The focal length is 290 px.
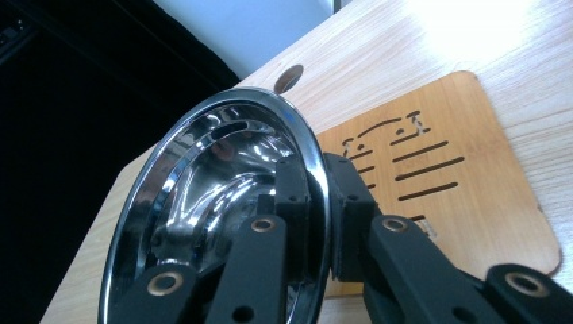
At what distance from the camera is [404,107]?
22.0cm

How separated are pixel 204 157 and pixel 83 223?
1219 millimetres

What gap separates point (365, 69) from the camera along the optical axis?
28.0 cm

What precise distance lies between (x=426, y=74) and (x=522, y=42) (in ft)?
0.19

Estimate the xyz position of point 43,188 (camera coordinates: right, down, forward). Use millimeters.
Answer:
(-891, 98, 1072)

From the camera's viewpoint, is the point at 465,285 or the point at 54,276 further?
the point at 54,276

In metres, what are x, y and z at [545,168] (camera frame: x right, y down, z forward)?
(0.127, 0.003, 0.143)

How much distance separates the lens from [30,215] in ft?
3.32

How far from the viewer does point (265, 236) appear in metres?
0.07

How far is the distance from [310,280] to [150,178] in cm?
14.6

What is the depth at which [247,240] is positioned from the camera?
67mm

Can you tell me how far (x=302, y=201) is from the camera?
8.0 centimetres

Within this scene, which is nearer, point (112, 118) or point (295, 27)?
point (112, 118)

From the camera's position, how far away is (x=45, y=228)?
3.375ft

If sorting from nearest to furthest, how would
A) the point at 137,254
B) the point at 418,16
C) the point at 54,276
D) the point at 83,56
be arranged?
the point at 137,254 < the point at 418,16 < the point at 54,276 < the point at 83,56

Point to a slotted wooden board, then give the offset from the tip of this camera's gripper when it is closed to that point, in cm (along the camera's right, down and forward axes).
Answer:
(438, 168), offset (8.3, -0.3, 6.4)

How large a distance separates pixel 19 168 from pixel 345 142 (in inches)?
50.17

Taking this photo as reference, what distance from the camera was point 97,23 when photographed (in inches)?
50.89
